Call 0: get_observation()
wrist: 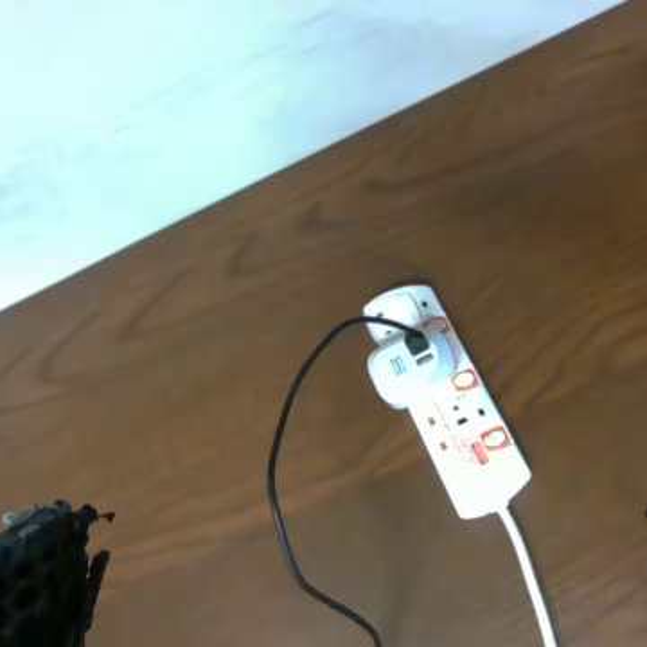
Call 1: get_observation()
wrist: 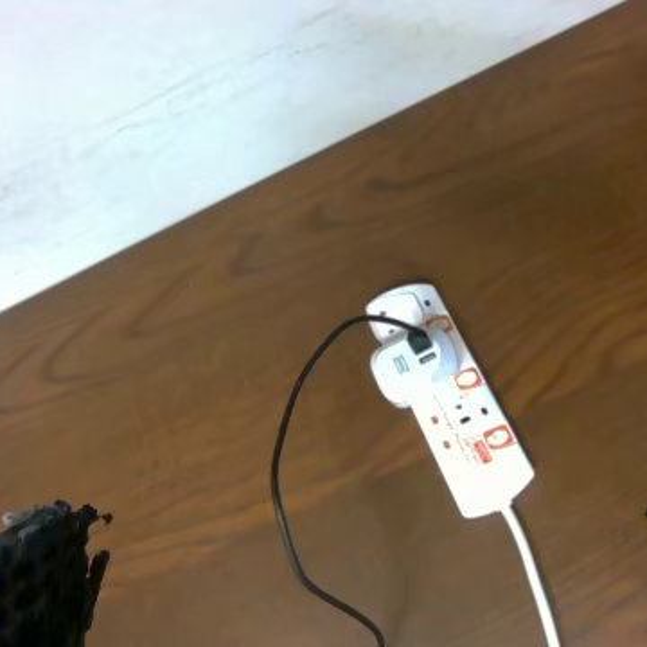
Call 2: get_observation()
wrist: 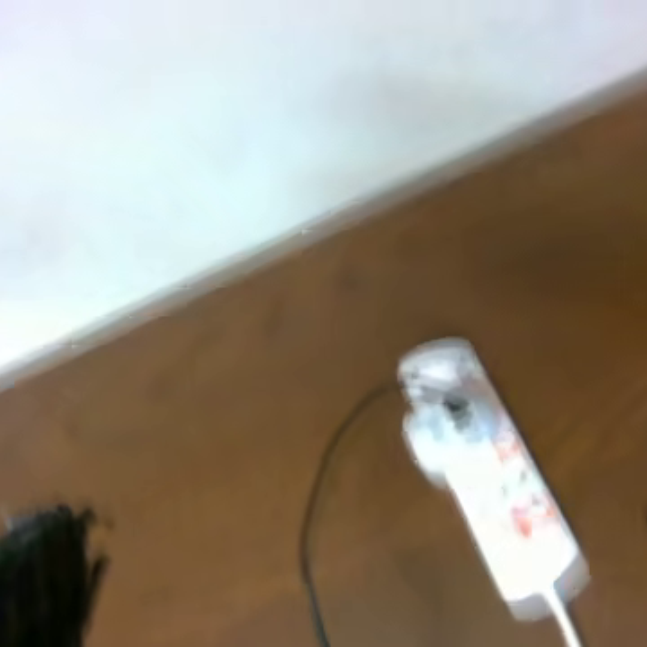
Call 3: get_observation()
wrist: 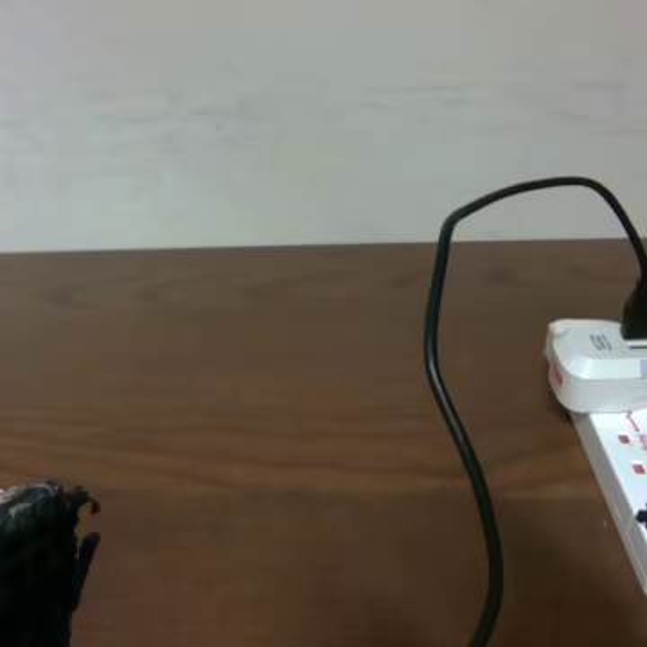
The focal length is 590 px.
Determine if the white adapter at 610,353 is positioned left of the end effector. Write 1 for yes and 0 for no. 0
